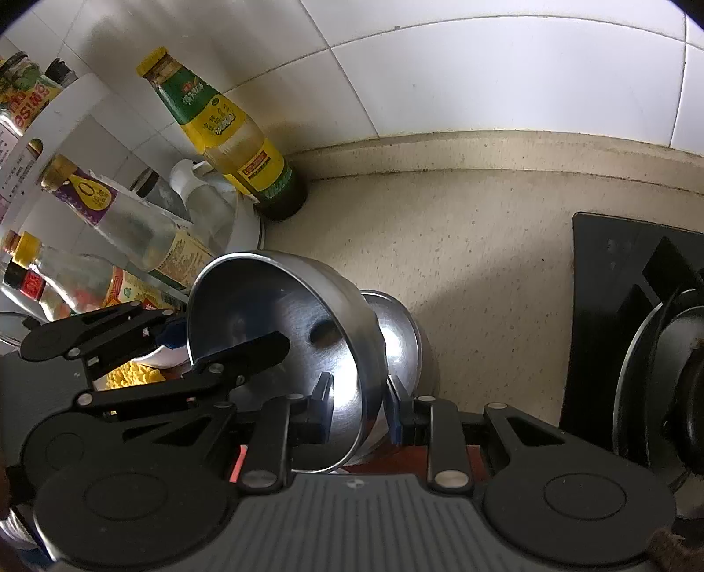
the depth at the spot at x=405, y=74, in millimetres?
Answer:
approximately 241 millimetres
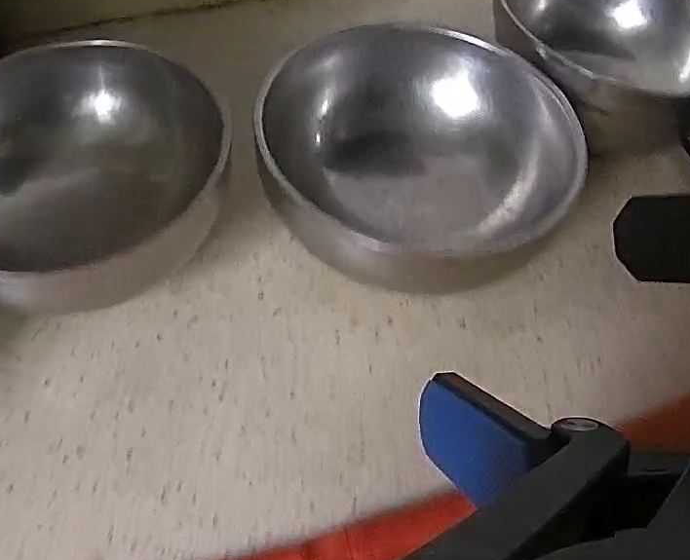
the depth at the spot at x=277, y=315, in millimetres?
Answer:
approximately 252 millimetres
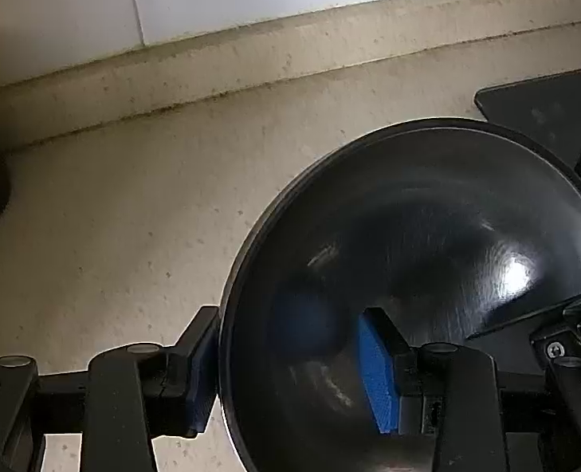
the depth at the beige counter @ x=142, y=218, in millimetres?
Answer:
approximately 332 millimetres
